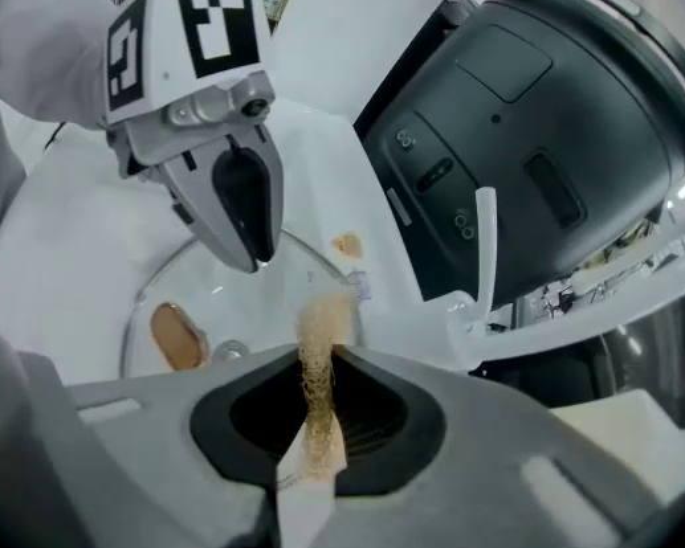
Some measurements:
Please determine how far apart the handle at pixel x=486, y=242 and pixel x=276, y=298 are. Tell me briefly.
28.5 centimeters
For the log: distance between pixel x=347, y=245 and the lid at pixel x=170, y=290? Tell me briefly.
Just about 26.7 centimeters.
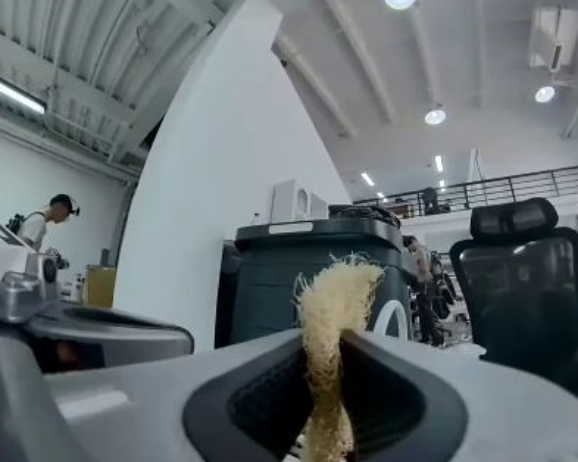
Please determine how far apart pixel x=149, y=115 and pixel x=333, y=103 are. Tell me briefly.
468.5 centimeters
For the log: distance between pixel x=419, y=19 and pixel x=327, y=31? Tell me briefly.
Just about 185.8 centimeters.
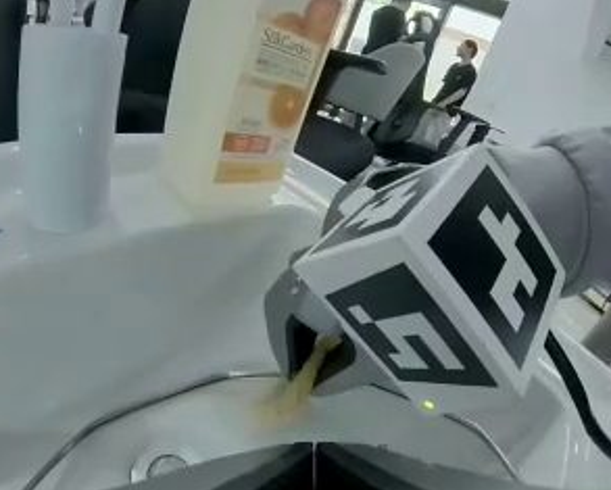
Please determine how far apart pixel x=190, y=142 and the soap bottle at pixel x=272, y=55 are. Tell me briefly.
8.2 centimeters
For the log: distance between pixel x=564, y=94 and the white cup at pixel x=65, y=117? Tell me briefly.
Just about 484.9 centimeters.
